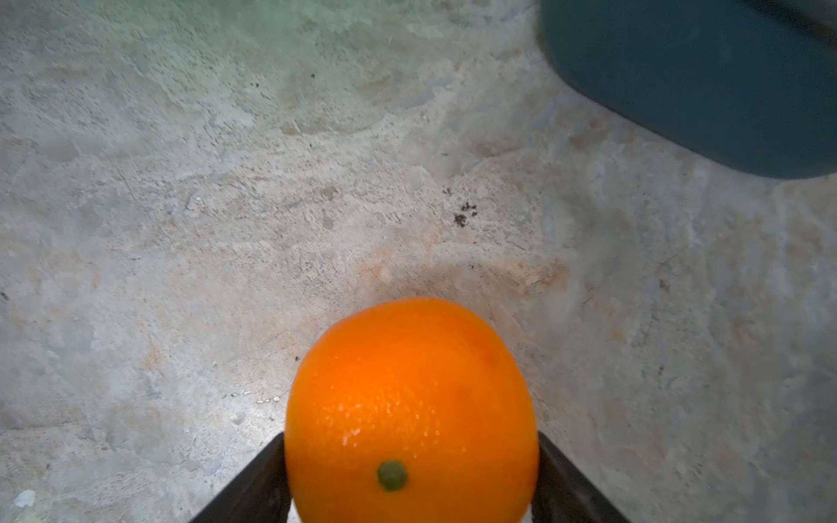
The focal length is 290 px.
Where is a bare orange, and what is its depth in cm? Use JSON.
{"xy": [410, 399], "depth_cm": 6.8}
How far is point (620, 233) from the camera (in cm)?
12.9
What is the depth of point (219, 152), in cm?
14.1
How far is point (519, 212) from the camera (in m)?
0.132
